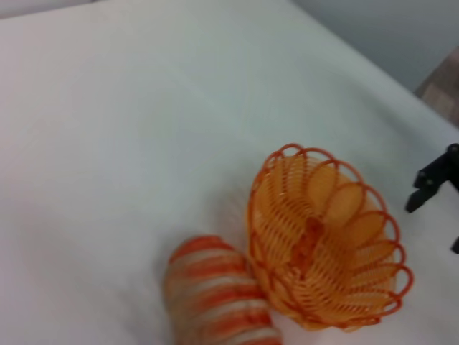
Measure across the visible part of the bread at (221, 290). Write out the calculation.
Physical size ≈ 6.1 cm
Edges: (163, 290), (261, 290)
Size in pixels = 261 − 163 = 98 px
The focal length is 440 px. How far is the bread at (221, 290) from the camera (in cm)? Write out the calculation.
Depth = focal length × physical size / size in pixels = 440 × 6.1 / 98 = 27.4 cm
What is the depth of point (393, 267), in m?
0.33
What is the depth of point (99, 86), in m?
0.38
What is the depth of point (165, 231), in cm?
31.2
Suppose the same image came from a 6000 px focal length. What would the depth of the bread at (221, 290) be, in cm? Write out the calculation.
Depth = focal length × physical size / size in pixels = 6000 × 6.1 / 98 = 373.5 cm
